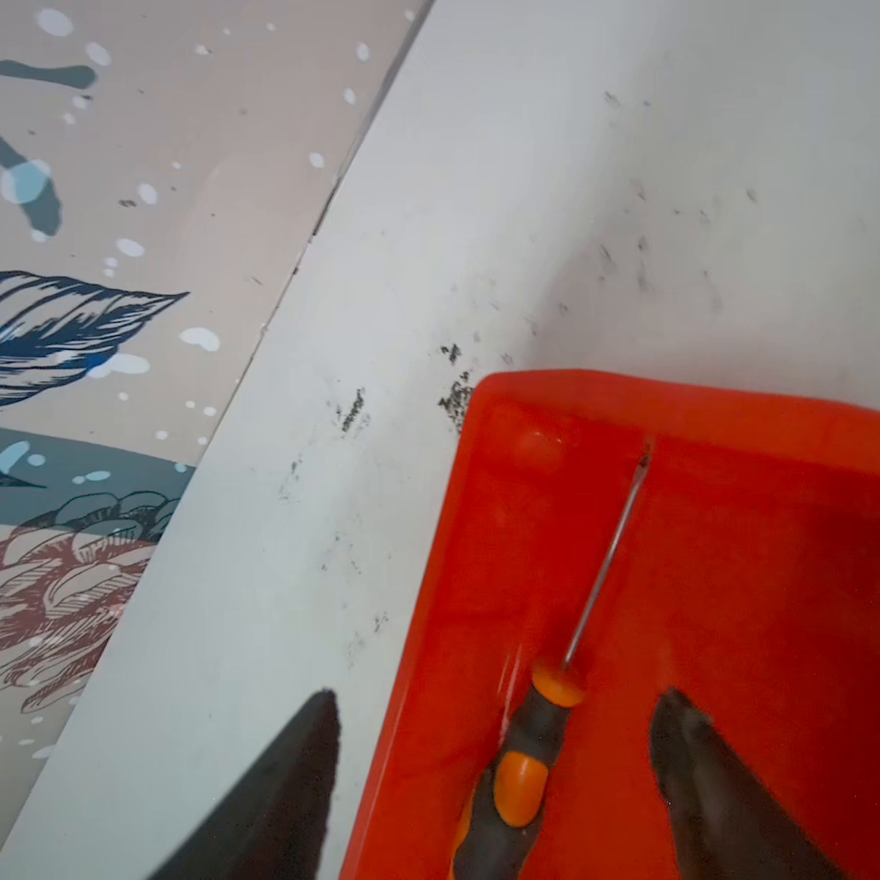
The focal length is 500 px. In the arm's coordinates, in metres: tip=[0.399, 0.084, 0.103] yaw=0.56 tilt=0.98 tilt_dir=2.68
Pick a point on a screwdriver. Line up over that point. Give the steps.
Screwdriver: at (502, 817)
Where the gripper would land: (660, 668)
Gap right in the picture ~ -0.046 m
Gap up in the picture ~ -0.041 m
Picture right, in the arm's axes = (cos(yaw), sin(yaw)) = (cos(0.56), sin(0.56)) = (0.847, 0.531)
Picture up, in the arm's axes = (-sin(yaw), cos(yaw)) = (-0.531, 0.847)
Move = gap right * picture right + gap up * picture up = -0.046 * (0.847, 0.531) + (-0.041) * (-0.531, 0.847) = (-0.017, -0.059) m
Goal = tip + move = (0.399, 0.084) + (-0.017, -0.059) = (0.382, 0.025) m
Distance to move = sqrt((-0.017)**2 + (-0.059)**2) = 0.061 m
Lined up already (within 0.02 m)? 0.061 >= 0.02, so no
